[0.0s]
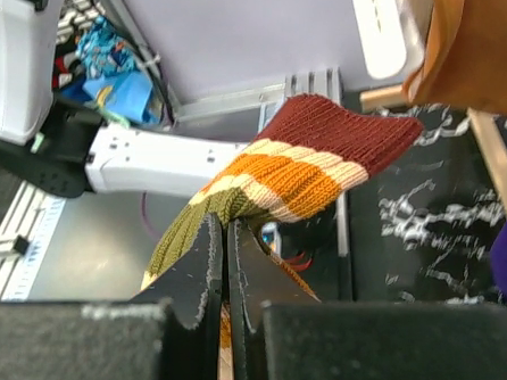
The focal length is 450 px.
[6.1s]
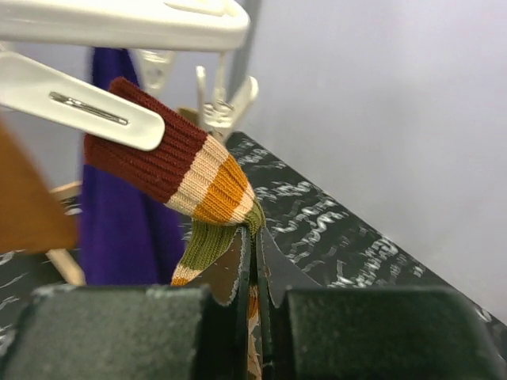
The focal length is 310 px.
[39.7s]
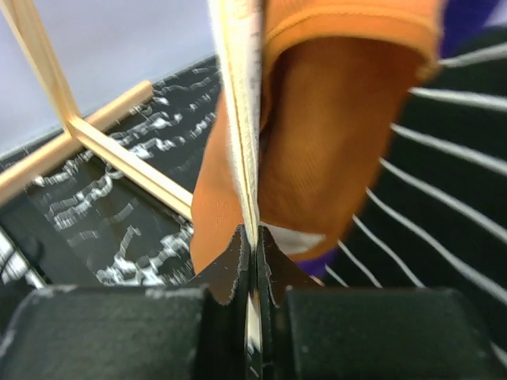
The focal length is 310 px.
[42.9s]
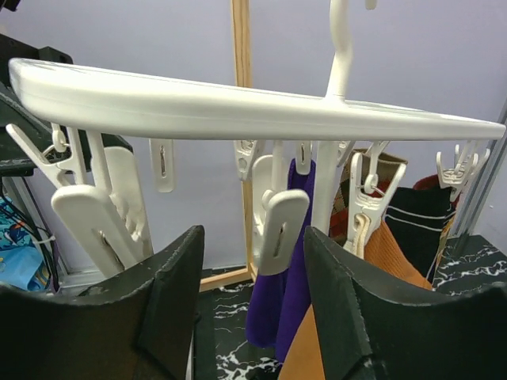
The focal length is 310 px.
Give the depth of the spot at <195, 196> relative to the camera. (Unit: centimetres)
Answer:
66.8 centimetres
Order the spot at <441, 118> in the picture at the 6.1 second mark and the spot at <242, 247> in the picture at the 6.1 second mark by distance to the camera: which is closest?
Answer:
The spot at <242, 247> in the picture at the 6.1 second mark
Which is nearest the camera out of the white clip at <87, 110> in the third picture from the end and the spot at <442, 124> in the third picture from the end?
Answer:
The white clip at <87, 110> in the third picture from the end
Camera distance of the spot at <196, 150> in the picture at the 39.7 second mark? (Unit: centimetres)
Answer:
45.0 centimetres
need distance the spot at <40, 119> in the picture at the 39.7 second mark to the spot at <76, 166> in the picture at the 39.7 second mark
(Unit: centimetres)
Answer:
10.1 centimetres
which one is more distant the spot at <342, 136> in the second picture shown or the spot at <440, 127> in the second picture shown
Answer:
The spot at <342, 136> in the second picture shown
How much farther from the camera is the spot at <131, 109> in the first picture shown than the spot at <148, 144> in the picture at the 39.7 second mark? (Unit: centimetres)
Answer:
31.1 centimetres
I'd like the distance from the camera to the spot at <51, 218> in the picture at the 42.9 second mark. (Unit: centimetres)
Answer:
62.8 centimetres
